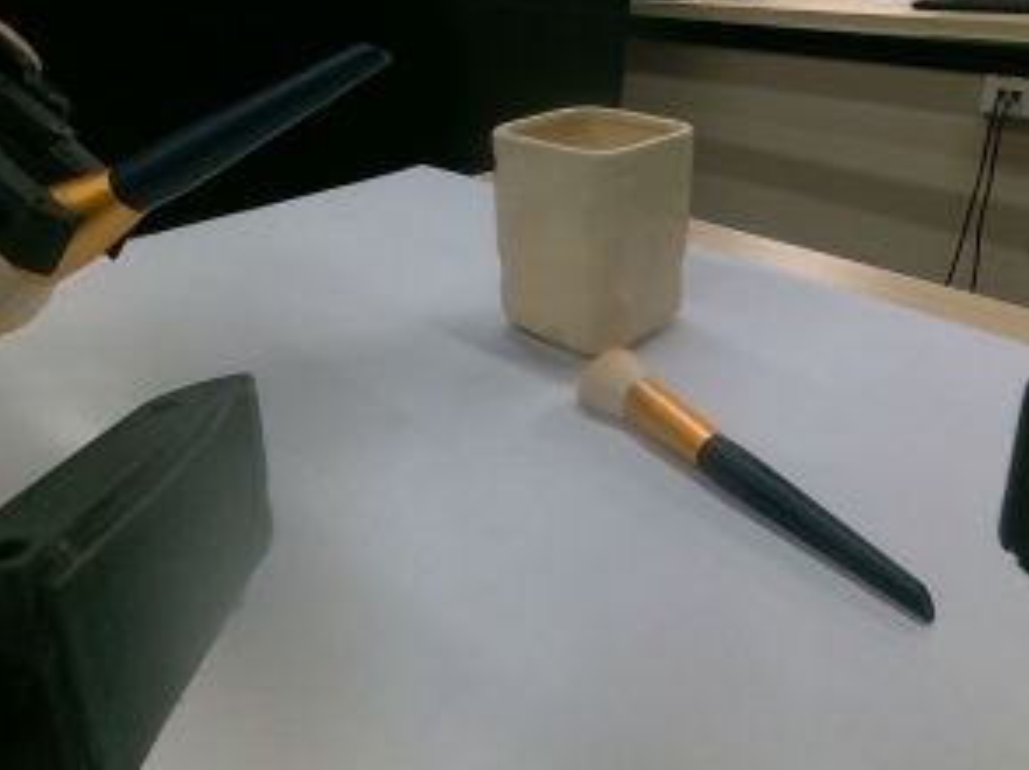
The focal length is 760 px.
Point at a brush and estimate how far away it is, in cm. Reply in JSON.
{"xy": [621, 393], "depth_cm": 33.3}
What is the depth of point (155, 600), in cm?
6.6
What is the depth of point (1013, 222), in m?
1.36
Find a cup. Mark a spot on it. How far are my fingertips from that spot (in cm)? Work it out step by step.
Where the fingertips would meet: at (625, 393), depth ≈ 11.2 cm
Cup: at (589, 162), depth ≈ 33.6 cm
Ahead = object depth − fingertip depth = 33.6 − 11.2 = 22.4 cm
Right of the fingertips ≈ 0.2 cm
Down from the fingertips ≈ -8.9 cm
Total distance = √(ahead² + right² + down²) = √(22.4² + 0.2² + (-8.9)²) = 24.1 cm
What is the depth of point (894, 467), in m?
0.31
